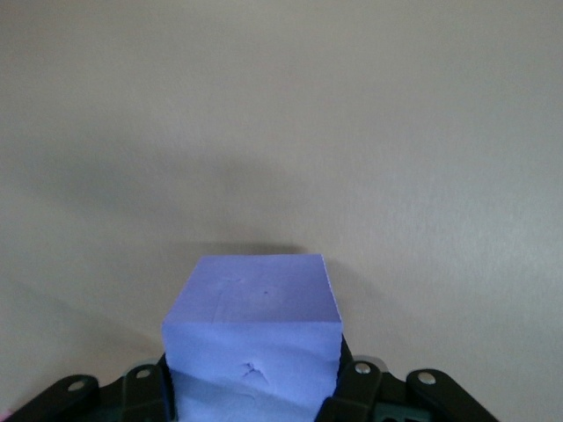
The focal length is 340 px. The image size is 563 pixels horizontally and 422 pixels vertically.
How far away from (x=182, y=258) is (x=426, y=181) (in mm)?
141

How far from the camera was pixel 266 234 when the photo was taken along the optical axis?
7.47 inches

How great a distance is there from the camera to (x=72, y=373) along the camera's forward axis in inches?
7.90

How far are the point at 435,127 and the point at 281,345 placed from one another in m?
0.139

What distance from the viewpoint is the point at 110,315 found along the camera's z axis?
19.8 cm

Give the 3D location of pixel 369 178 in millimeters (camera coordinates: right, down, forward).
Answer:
(47, -19, 185)

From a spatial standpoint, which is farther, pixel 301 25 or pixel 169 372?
pixel 301 25

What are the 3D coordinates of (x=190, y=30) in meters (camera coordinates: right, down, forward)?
(-0.052, -0.102, 0.190)

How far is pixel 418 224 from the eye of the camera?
183mm

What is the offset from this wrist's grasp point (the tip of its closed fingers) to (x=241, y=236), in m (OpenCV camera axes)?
(-0.013, -0.047, 0.027)

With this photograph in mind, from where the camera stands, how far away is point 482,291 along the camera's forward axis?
182 mm

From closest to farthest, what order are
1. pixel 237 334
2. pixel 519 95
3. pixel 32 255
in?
1. pixel 237 334
2. pixel 519 95
3. pixel 32 255

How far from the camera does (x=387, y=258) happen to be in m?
0.185

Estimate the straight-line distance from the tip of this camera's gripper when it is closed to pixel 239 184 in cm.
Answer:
8.1

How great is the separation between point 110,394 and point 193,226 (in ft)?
0.323

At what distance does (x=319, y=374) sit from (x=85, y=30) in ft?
0.717

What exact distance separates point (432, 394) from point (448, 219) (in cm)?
10.8

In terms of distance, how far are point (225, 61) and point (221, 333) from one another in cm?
14.6

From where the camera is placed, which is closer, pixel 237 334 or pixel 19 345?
pixel 237 334

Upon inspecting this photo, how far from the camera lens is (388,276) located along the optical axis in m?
0.185

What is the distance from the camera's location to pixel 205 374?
0.377 feet

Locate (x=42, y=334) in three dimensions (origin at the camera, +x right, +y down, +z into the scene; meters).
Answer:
(-0.144, 0.073, 0.201)

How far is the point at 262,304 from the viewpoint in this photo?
4.84 inches

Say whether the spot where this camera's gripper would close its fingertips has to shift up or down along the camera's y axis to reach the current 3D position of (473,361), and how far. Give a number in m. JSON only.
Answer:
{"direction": "down", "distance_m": 0.022}

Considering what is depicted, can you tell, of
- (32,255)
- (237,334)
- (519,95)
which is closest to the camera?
(237,334)

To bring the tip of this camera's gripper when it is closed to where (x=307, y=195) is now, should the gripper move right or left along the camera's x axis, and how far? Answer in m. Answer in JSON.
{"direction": "right", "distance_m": 0.024}

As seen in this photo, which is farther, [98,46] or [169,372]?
[98,46]
